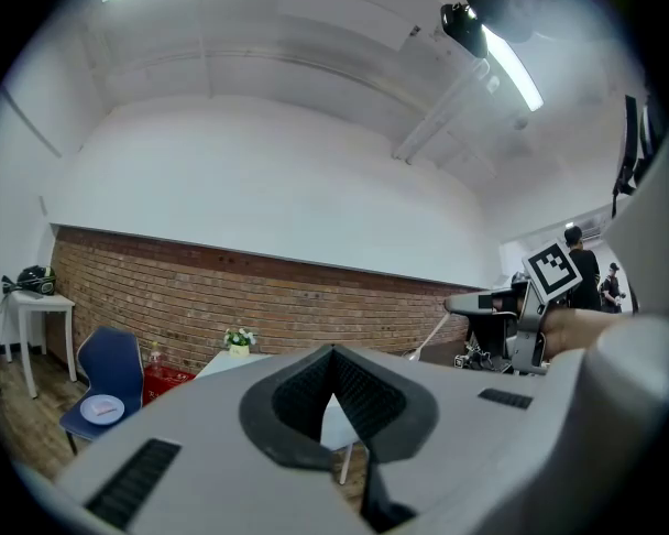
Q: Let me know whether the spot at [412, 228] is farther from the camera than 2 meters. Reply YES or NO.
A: NO.
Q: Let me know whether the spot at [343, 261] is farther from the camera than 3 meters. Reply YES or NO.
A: NO.
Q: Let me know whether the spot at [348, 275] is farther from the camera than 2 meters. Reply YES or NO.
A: NO.
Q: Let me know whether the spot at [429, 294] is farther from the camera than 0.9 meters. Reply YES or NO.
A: YES.
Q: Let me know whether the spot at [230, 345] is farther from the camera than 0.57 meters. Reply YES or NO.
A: YES.
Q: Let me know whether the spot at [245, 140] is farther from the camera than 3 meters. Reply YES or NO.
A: NO.
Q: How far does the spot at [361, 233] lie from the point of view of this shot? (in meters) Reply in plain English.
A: The spot at [361, 233] sits about 1.25 meters away.
